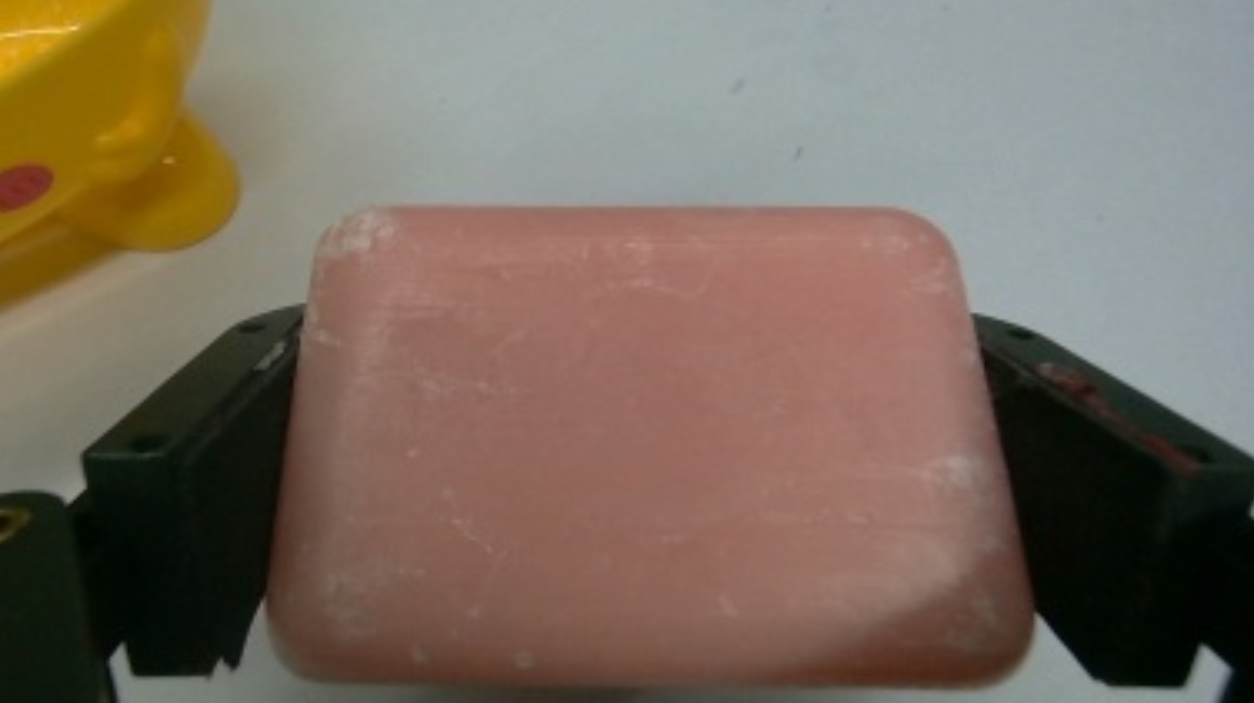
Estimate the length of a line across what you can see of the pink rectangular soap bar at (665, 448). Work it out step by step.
Actual span ≈ 7.3 cm
Edge pixels: (288, 448), (998, 448)
Span in pixels = 998 - 288 = 710 px
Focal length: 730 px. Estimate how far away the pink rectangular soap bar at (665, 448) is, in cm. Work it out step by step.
Depth = focal length × actual span / span in pixels = 730 × 7.3 / 710 = 7.5 cm
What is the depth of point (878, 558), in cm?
7.0
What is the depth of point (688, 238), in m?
0.081
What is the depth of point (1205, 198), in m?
0.159
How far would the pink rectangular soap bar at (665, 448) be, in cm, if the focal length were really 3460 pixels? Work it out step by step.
Depth = focal length × actual span / span in pixels = 3460 × 7.3 / 710 = 35.6 cm
